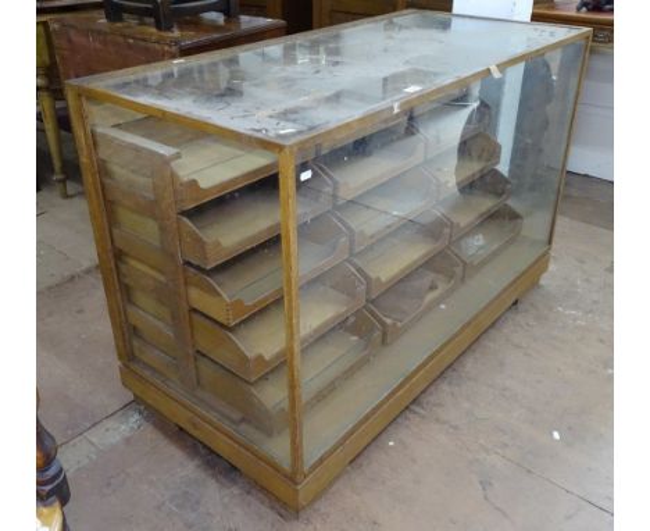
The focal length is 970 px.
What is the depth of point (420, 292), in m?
2.94
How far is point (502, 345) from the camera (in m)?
3.13
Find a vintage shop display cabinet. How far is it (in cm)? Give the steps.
Position in the image: (322, 223)
Opposite edges: (122, 364), (589, 31)
Size in the image = sqrt((589 - 122)^2 + (364 - 31)^2) = 574 px
Real size ≈ 147.9 cm
Depth = focal length * real size / size in the image = 970 * 147.9 / 574 = 249.9 cm
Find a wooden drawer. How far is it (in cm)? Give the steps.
Position in the image: (185, 154)
Opposite edges: (95, 129), (271, 174)
Size in the image = sqrt((271 - 95)^2 + (174 - 129)^2) = 182 px
Real size ≈ 42.4 cm
Depth = focal length * real size / size in the image = 970 * 42.4 / 182 = 226.0 cm
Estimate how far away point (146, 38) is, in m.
3.06
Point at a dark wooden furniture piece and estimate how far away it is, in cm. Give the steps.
Position in the image: (145, 41)
Opposite edges: (56, 54), (284, 24)
Size in the image = sqrt((284 - 56)^2 + (54 - 24)^2) = 230 px
Real size ≈ 76.1 cm
Depth = focal length * real size / size in the image = 970 * 76.1 / 230 = 320.9 cm
